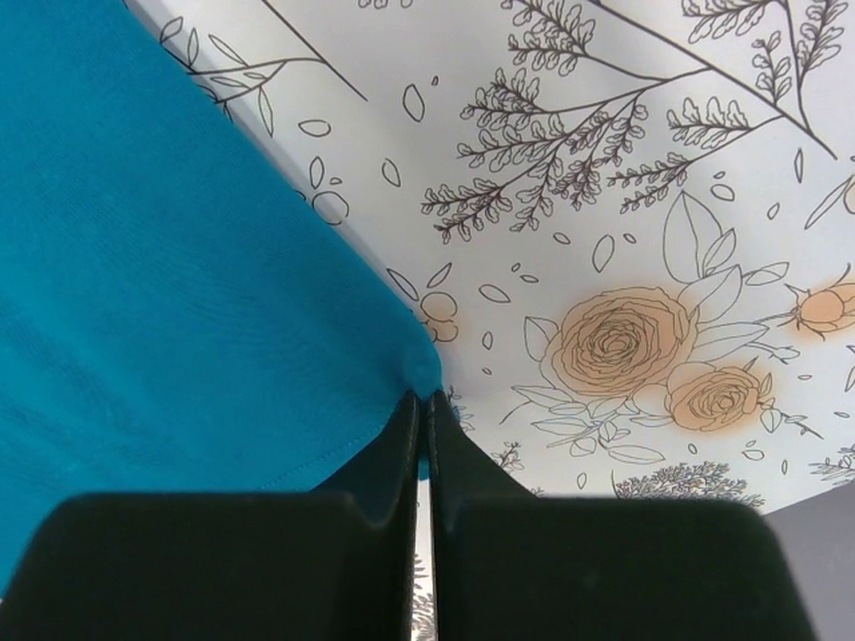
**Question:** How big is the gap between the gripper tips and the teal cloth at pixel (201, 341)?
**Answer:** The teal cloth at pixel (201, 341) sits 6 cm from the gripper's fingertips.

